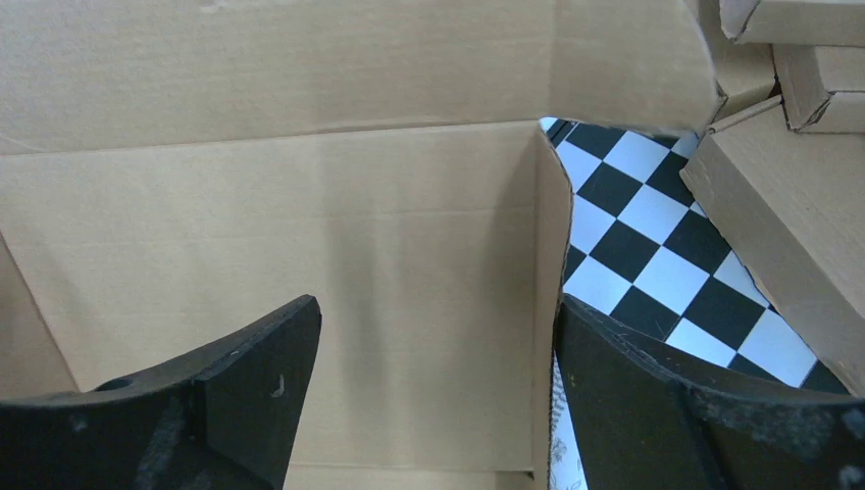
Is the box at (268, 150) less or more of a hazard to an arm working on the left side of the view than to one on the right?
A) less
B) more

B

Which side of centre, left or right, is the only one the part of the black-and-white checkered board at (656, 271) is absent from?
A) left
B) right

A

